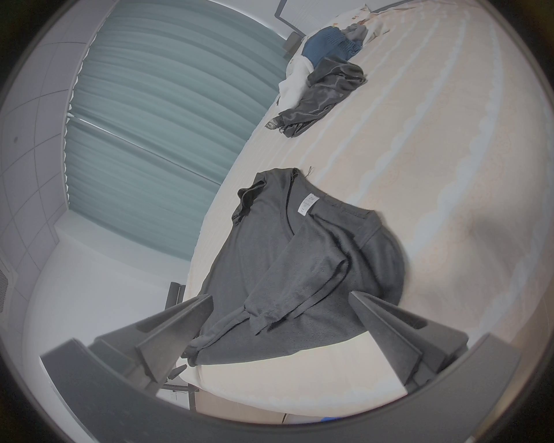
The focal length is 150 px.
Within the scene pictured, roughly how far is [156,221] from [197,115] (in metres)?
1.50

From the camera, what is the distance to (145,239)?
186.8 centimetres

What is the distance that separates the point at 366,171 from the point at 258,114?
5.214 feet

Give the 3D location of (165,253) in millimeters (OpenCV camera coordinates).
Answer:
(-1879, 535, 2138)

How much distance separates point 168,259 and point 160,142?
5.926 ft

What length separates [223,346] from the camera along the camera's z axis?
233 mm

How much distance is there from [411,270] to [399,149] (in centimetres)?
11.6

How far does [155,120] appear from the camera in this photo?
1.08 metres

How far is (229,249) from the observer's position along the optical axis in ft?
1.31

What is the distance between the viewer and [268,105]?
1281 millimetres

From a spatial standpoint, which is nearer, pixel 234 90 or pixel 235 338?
pixel 235 338

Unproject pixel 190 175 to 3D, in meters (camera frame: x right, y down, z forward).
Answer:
(-1.006, -0.532, 1.551)

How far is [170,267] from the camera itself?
2.08 m

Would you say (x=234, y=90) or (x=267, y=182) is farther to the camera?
(x=234, y=90)

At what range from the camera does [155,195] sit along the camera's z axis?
5.112 feet

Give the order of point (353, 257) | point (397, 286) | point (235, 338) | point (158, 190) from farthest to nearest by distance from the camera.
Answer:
point (158, 190) > point (235, 338) > point (353, 257) > point (397, 286)

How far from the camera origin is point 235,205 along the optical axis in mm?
550

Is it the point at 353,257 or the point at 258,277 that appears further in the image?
the point at 258,277

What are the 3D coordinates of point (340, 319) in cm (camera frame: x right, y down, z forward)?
(5.3, 8.2, 10.6)

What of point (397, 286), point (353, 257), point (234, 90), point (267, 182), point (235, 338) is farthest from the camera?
point (234, 90)

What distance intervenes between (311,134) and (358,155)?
152mm

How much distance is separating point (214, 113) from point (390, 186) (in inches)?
66.31

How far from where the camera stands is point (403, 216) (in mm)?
99
